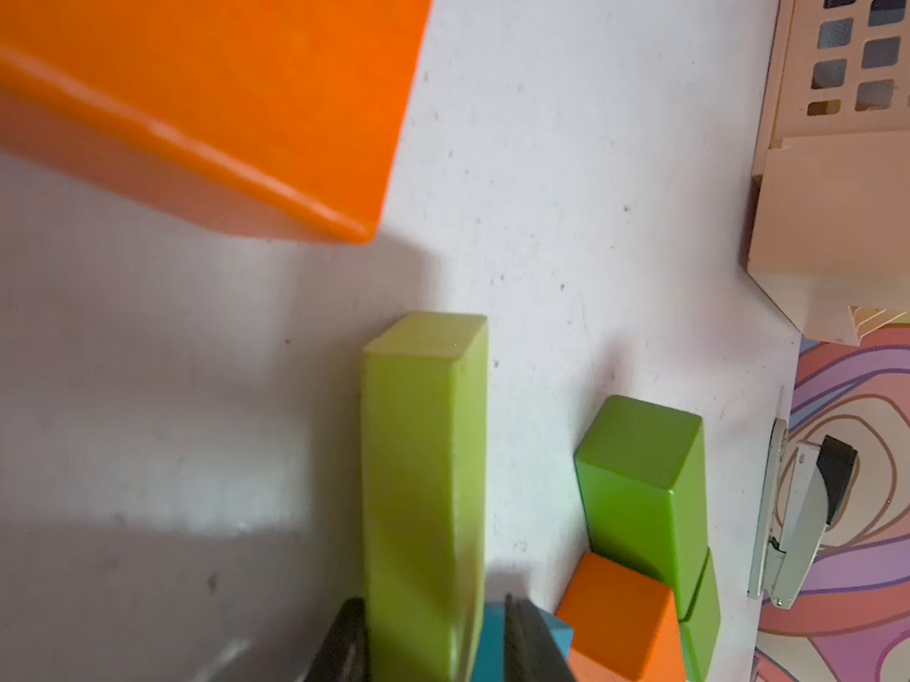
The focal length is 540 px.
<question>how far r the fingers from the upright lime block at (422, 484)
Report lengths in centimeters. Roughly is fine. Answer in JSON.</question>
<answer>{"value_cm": 3}</answer>
